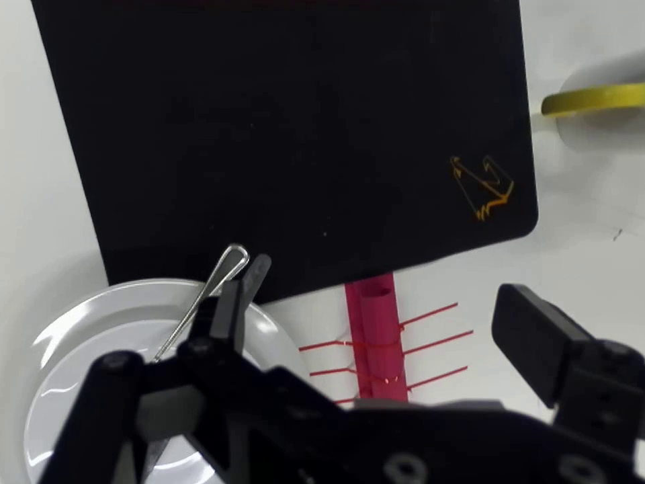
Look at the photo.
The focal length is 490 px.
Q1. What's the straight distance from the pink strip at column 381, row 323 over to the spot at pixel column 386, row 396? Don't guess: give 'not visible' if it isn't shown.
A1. About 64mm apart.

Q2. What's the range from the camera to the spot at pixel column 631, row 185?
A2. The depth is 455mm.

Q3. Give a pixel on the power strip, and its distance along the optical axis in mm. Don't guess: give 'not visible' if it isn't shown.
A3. not visible

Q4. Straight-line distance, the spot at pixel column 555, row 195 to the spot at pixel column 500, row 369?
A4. Approximately 160mm.

